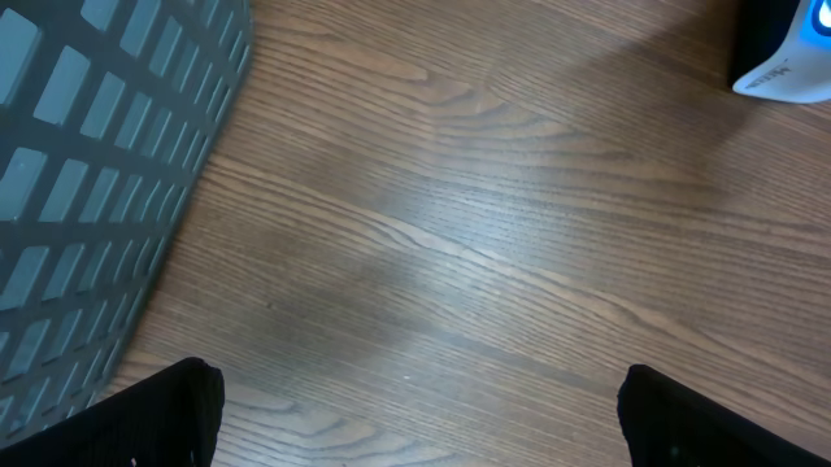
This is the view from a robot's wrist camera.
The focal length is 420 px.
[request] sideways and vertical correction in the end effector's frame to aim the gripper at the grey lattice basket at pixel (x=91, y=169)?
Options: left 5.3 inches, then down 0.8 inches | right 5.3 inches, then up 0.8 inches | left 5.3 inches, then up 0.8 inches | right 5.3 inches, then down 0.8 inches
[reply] left 5.3 inches, then up 0.8 inches
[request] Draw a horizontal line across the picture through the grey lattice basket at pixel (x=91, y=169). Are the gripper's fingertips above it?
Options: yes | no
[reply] no
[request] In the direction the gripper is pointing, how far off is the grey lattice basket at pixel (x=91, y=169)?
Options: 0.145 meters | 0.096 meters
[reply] 0.096 meters
